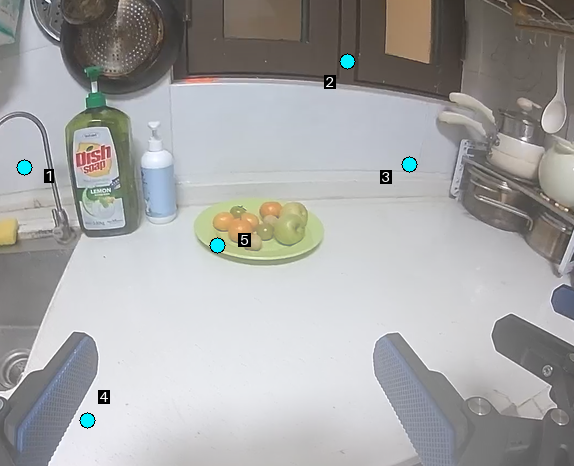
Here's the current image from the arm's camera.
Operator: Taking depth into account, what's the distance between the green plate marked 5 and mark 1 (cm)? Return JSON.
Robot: {"result_cm": 46.2}
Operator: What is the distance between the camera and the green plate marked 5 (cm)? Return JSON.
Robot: {"result_cm": 50.7}
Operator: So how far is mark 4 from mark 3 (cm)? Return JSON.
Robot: {"result_cm": 82.8}
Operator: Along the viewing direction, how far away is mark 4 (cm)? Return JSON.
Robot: {"result_cm": 23.6}
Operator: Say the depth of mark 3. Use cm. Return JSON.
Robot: {"result_cm": 80.0}
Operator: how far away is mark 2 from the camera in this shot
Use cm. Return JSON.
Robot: {"result_cm": 70.2}
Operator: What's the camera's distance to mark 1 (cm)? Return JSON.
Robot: {"result_cm": 53.0}
